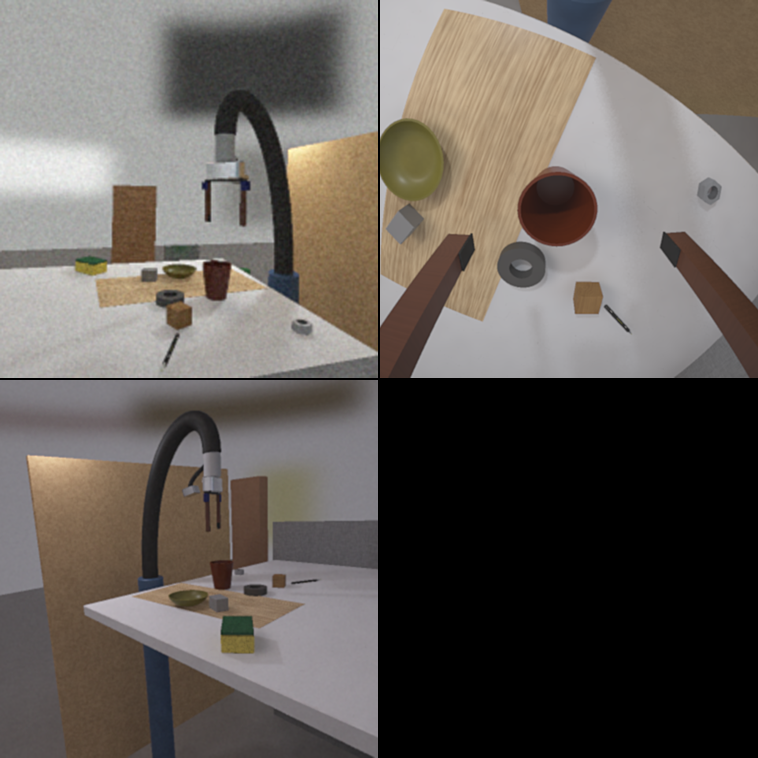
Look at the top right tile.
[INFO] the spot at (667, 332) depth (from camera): 40 cm
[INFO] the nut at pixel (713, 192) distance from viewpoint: 31 cm
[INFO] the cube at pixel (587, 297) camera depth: 31 cm
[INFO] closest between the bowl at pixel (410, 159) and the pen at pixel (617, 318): the bowl
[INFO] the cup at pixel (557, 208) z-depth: 29 cm
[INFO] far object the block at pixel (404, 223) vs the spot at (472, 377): the spot at (472, 377)
